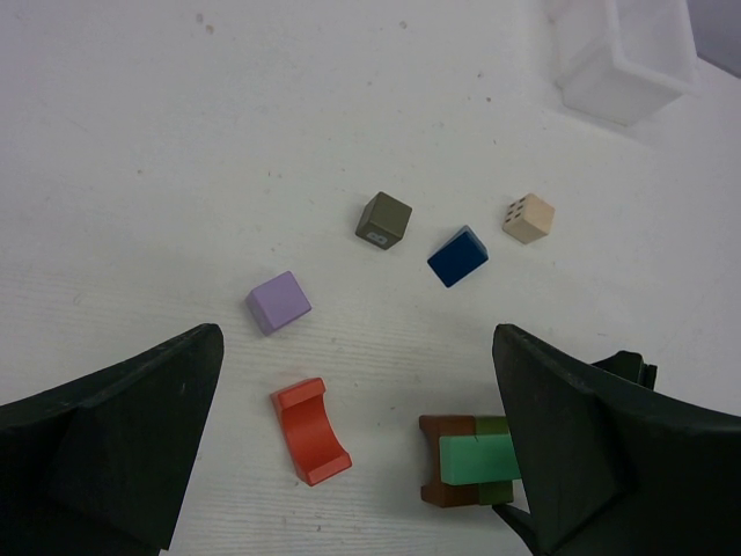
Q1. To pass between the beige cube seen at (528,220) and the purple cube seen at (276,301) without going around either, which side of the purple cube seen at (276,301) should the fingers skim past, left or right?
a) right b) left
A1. a

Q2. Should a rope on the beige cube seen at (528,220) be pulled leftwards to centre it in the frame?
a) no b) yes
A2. b

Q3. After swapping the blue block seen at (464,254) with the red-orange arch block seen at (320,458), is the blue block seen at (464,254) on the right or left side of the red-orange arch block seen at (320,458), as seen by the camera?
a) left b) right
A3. a

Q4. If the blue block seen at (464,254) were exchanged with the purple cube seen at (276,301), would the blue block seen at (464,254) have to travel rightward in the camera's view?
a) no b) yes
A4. a

